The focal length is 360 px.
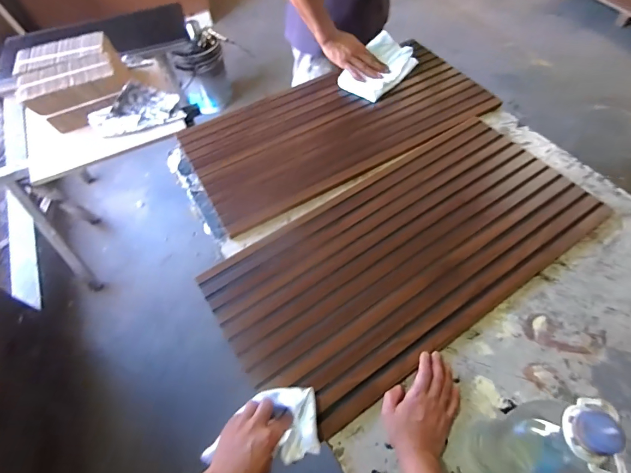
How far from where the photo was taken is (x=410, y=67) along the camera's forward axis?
101.0 cm

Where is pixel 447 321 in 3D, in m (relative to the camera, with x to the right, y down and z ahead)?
(0.228, 0.146, 0.615)

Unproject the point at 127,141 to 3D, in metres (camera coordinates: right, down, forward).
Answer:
(-0.707, -0.358, 1.368)

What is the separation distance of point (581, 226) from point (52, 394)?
1.693 metres

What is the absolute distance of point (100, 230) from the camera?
179.6 cm

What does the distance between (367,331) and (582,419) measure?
36.6 centimetres

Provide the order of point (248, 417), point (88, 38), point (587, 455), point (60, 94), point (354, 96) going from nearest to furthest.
point (587, 455) < point (248, 417) < point (354, 96) < point (60, 94) < point (88, 38)

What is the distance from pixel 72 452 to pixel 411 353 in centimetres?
112.7

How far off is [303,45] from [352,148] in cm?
49.2

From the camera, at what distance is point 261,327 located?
0.635 m

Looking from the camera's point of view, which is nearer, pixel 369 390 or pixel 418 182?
pixel 369 390

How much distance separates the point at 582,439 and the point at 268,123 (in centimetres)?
87.9

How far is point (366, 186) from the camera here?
80.0 centimetres

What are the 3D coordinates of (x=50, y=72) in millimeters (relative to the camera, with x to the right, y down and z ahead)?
(-952, -590, 1313)

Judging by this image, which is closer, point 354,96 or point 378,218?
point 378,218

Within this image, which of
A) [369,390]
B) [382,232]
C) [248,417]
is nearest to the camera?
[248,417]

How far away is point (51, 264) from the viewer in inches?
62.81

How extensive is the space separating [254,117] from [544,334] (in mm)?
821

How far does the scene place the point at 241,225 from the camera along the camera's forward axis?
2.536 ft

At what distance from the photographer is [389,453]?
0.536 m

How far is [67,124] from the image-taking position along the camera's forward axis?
1331 millimetres

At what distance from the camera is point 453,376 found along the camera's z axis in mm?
592

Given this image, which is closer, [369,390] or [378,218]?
[369,390]
